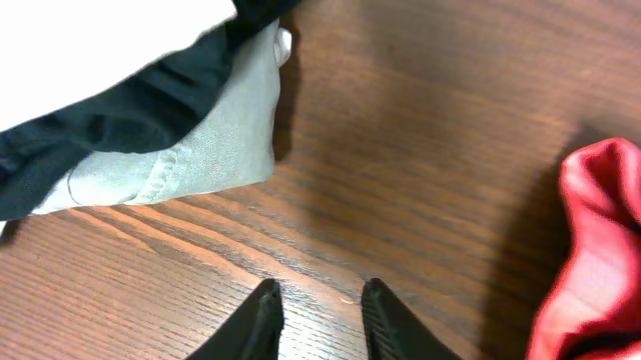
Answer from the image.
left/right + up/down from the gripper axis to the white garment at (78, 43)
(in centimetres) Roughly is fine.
7 cm to the left; 7 cm up
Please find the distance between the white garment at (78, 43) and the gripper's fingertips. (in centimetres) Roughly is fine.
approx. 10 cm
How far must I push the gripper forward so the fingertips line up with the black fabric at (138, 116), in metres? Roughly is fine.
approx. 0.04 m
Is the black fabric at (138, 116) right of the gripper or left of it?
left
